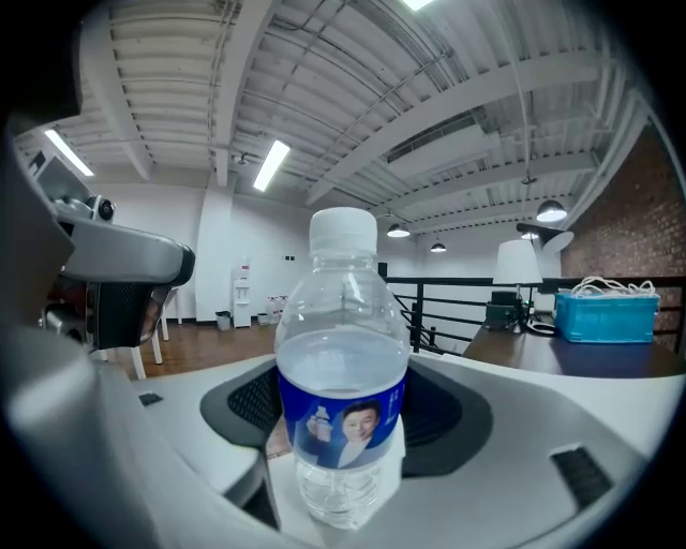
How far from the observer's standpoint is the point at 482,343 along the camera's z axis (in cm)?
44.3

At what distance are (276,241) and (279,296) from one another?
3.652ft

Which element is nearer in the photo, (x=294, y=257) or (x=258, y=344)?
(x=258, y=344)

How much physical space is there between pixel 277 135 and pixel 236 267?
2.279 metres

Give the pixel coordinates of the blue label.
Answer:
[344, 413]

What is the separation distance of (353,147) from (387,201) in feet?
6.235

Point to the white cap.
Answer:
[344, 227]

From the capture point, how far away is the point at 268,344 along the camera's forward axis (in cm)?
209.8

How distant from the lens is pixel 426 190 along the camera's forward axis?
2.904 m

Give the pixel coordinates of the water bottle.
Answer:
(344,321)

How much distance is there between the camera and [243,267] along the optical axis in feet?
8.449

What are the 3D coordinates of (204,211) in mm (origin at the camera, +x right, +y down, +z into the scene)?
(-2413, -1068, 2196)

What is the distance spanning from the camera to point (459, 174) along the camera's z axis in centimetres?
228.3

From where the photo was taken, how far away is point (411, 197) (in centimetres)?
319.0

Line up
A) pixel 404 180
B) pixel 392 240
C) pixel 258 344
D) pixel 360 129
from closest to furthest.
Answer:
pixel 360 129
pixel 258 344
pixel 404 180
pixel 392 240

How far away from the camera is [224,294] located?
2.473m

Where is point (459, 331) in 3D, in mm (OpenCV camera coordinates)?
(3447, 1743, 4031)

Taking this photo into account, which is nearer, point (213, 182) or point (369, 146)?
point (369, 146)

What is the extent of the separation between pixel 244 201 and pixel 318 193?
4.772 feet

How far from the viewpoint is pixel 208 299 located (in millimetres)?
2297
